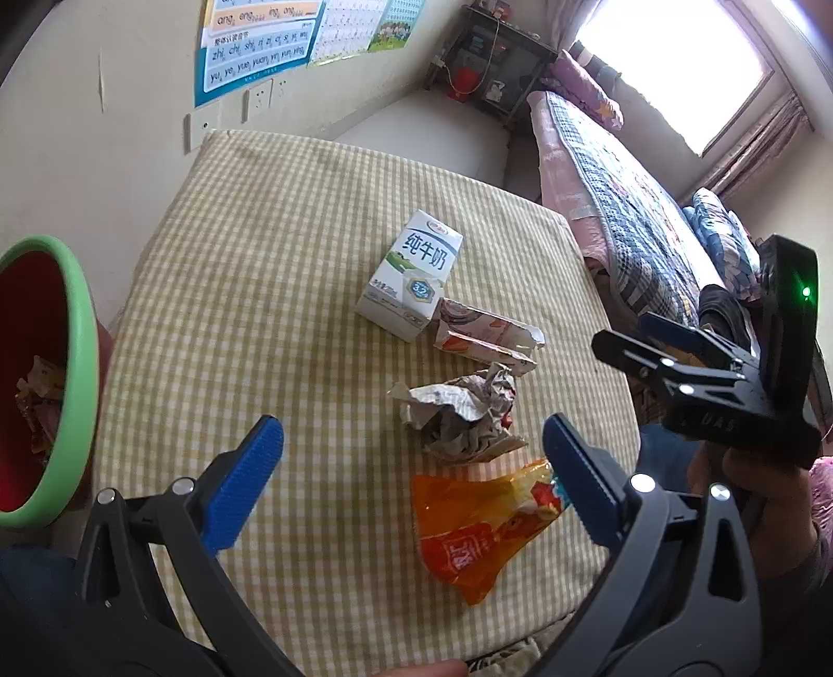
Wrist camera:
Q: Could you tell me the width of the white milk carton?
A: around 5.2 cm
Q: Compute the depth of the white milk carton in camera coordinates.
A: around 22.9 cm
